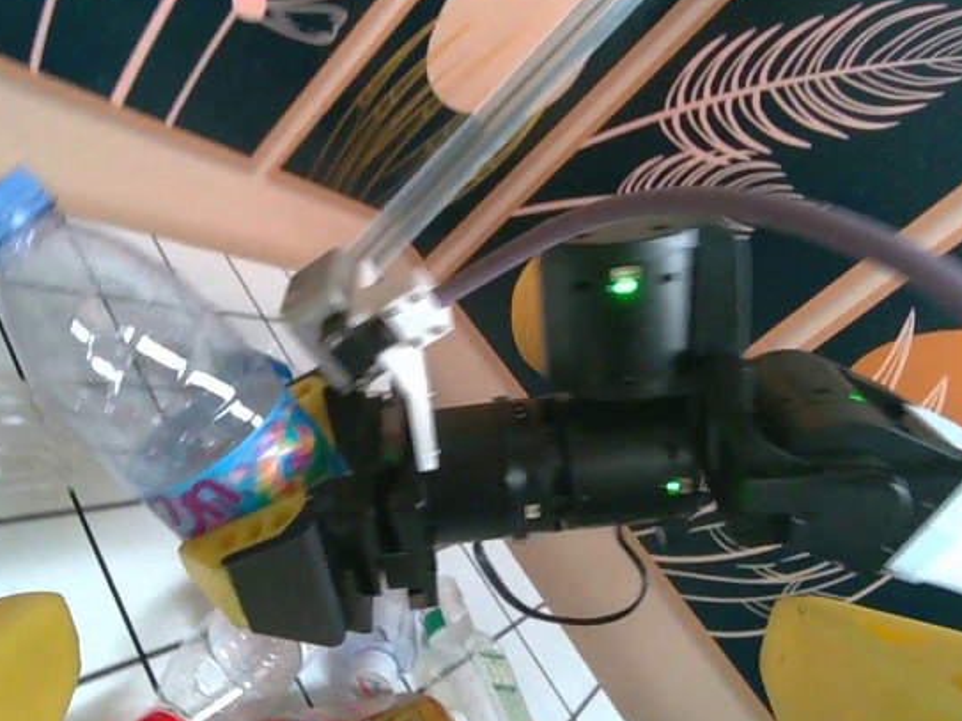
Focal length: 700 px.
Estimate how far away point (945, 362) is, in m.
0.662
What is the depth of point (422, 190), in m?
0.924
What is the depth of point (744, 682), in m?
0.741
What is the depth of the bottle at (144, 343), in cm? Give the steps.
Physical span ≈ 6.7 cm
Opposite edges: (69, 424), (193, 293)
Span in pixels = √((193 - 69)² + (424 - 293)²) = 180 px
Distance from the camera = focal length · physical span / span in pixels = 700 · 6.7 / 180 = 26.1 cm
